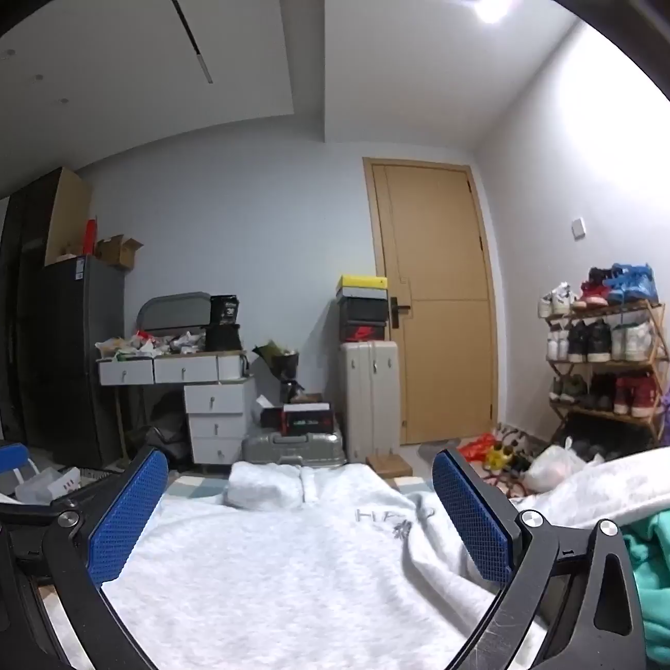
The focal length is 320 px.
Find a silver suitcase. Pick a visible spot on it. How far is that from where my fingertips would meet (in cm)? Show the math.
Where the fingertips would meet: pixel (302, 443), depth ≈ 12.9 cm
Silver suitcase: pixel (314, 450), depth ≈ 133.7 cm
Forward = object depth - fingertip depth = 133.7 - 12.9 = 120.8 cm
Right of the fingertips ≈ 5.8 cm
Down from the fingertips ≈ 37.0 cm
Distance = √(forward² + right² + down²) = √(120.8² + 5.8² + 37.0²) = 126.5 cm
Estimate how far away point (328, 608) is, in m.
0.259
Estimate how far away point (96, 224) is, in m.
1.861
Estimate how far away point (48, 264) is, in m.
1.635
